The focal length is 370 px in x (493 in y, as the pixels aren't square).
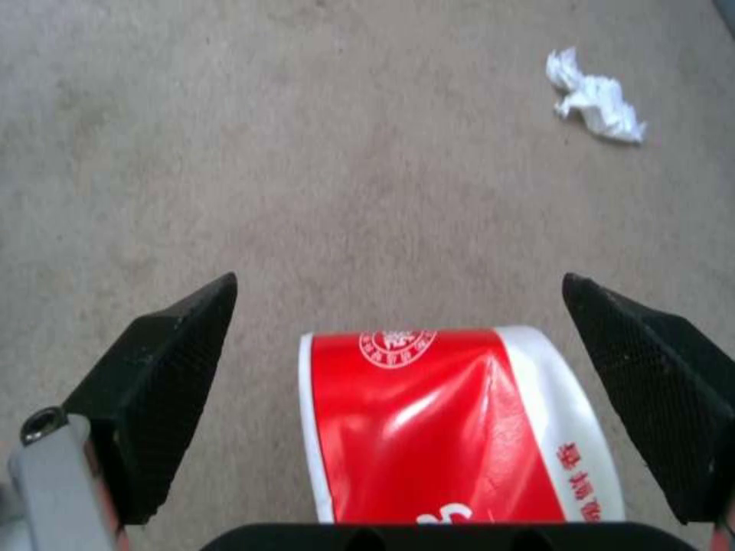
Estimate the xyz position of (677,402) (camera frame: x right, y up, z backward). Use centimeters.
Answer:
(6.7, -2.1, -7.9)

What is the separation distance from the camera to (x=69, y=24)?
28.8 cm

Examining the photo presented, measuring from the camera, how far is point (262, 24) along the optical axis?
1.084 ft

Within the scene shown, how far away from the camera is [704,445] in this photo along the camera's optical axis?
7.3 centimetres

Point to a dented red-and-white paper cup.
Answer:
(428,428)

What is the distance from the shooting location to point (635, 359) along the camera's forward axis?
91mm

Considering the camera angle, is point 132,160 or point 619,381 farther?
point 132,160

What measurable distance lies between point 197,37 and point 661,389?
34.8 cm

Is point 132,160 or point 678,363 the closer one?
point 678,363

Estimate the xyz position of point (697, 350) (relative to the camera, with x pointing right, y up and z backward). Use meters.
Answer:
(0.073, -0.013, -0.081)

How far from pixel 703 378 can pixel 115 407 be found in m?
0.117

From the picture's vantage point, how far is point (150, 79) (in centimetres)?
27.7

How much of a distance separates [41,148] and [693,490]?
1.076ft

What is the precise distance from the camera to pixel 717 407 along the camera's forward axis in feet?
0.236

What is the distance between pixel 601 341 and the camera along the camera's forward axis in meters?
0.104

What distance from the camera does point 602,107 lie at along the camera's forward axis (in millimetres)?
364

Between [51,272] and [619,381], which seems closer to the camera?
[619,381]
